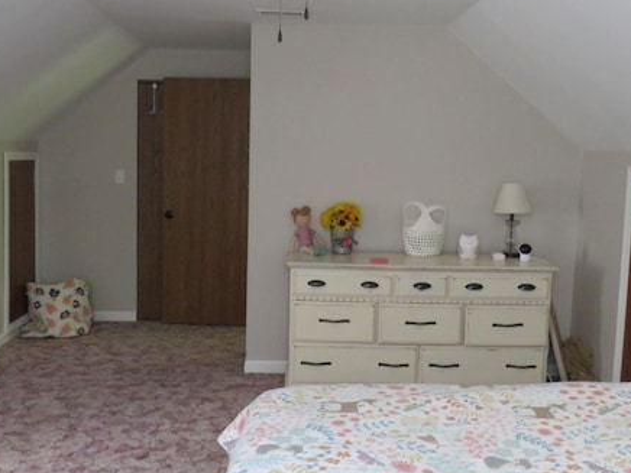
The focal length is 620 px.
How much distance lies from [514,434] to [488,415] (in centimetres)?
12

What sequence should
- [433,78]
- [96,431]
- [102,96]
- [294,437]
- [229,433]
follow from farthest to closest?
[102,96] > [433,78] > [96,431] > [229,433] > [294,437]

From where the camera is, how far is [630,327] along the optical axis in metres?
3.33

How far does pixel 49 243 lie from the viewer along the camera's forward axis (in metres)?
5.11

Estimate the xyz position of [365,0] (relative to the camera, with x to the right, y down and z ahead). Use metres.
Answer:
(0.26, -1.25, 3.21)

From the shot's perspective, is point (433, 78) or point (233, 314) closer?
point (433, 78)

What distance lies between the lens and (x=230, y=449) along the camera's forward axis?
2002 mm

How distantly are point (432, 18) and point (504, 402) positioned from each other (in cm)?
241

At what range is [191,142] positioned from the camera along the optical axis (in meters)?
4.90

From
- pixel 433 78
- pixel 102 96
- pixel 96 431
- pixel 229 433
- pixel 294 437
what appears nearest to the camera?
pixel 294 437

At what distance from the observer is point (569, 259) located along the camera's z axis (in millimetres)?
4035

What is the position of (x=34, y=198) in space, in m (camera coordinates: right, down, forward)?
(-2.29, -0.31, 4.97)

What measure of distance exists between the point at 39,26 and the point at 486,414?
290 cm

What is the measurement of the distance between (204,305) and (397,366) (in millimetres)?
2080

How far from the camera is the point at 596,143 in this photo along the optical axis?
3.65m

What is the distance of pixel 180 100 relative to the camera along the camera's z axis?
4840 mm

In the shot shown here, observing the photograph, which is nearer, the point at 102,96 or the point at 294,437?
the point at 294,437

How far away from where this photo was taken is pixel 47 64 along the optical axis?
371cm

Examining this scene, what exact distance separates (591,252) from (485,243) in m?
0.62

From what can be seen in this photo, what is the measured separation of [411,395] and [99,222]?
377cm

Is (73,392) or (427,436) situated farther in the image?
(73,392)

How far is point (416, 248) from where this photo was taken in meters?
3.76

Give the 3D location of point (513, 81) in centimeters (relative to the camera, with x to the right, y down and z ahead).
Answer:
(122, -96, 379)
